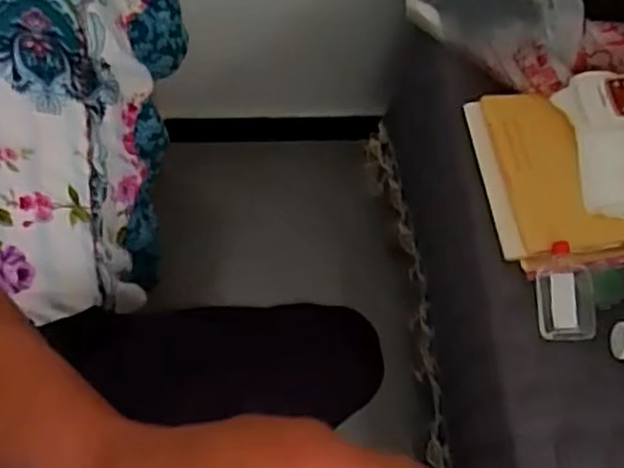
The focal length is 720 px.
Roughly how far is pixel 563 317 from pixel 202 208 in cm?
79.3

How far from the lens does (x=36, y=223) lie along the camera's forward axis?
666mm

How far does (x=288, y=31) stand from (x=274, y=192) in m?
0.326

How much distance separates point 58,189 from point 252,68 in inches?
22.36

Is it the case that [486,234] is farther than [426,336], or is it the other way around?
[426,336]

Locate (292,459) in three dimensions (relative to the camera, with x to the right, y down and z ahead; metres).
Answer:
(-0.007, 0.080, 0.255)

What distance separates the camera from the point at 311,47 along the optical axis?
1.137 metres

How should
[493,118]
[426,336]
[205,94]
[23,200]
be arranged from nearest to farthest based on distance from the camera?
1. [23,200]
2. [493,118]
3. [426,336]
4. [205,94]

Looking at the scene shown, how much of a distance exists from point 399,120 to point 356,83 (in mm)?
260

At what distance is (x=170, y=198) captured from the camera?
1.321m

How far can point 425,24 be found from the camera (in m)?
0.781

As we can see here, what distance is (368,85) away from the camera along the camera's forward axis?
47.33 inches

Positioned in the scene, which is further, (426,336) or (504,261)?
(426,336)

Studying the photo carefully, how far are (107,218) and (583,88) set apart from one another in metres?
0.500

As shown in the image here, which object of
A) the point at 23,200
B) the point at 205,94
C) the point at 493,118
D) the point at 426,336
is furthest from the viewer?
the point at 205,94

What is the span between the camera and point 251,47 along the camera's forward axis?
1147mm

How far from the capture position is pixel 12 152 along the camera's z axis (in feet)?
2.274

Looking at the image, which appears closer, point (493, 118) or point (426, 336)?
point (493, 118)

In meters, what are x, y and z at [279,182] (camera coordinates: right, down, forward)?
(-0.061, -0.095, 1.336)

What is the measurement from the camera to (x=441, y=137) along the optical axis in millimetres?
875

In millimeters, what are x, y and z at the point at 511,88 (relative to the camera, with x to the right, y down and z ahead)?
(210, -154, 756)

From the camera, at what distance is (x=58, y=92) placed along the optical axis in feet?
2.318

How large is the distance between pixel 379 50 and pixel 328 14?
0.109m
